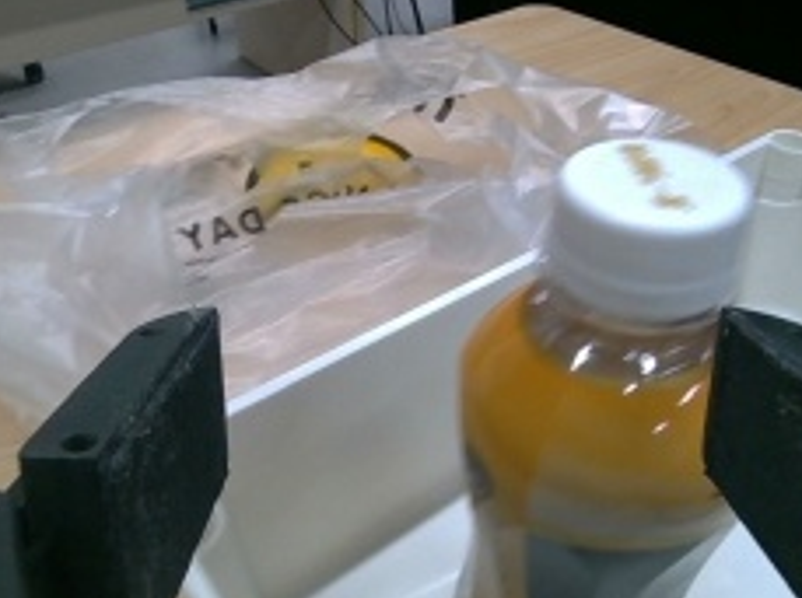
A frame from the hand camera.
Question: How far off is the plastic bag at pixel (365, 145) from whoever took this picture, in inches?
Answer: 15.7 in

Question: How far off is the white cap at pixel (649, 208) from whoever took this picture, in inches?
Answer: 4.4 in

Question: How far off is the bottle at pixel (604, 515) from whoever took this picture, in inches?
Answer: 5.1 in

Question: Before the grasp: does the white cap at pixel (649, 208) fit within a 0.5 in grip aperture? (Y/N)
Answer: N

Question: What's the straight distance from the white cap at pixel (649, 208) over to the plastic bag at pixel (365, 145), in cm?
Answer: 30.1 cm

